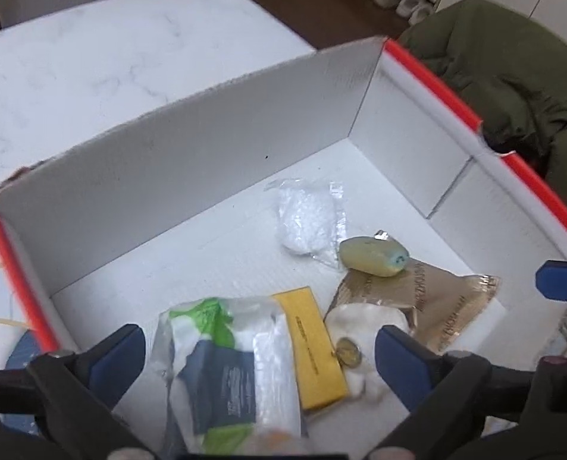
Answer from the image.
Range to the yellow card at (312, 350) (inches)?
9.6 in.
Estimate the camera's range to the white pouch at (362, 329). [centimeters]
24.0 cm.
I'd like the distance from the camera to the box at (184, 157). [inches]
10.1 in.
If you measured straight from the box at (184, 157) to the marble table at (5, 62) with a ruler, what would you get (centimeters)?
27.7 cm.
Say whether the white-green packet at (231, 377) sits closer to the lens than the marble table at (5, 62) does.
Yes.
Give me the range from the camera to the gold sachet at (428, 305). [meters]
0.251 m.
